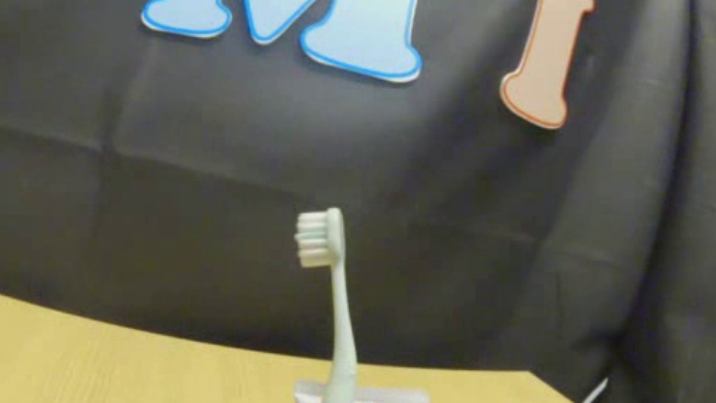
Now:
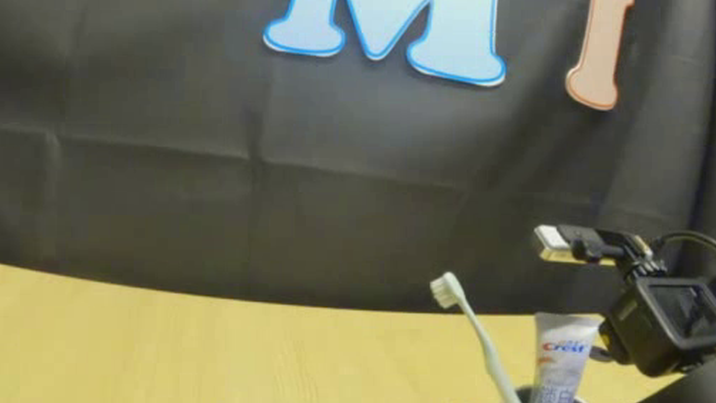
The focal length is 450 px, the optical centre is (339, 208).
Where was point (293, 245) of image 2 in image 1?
[143, 256]
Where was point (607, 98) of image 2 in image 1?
[552, 115]
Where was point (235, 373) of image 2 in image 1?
out of view
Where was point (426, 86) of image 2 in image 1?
[322, 78]
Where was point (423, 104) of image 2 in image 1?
[315, 99]
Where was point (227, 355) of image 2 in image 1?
[1, 369]
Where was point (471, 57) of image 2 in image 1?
[380, 47]
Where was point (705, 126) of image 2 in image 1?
[670, 157]
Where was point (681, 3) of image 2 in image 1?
[650, 19]
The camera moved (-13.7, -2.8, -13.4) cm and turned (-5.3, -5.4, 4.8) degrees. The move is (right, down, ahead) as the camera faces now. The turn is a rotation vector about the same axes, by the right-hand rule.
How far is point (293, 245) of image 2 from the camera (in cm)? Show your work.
Same point in image 1: (143, 256)
Lens distortion: too large to triangulate
Depth ≈ 74.5 cm
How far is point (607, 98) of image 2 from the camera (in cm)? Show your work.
Same point in image 1: (552, 115)
Lens distortion: too large to triangulate
Depth ≈ 78.7 cm
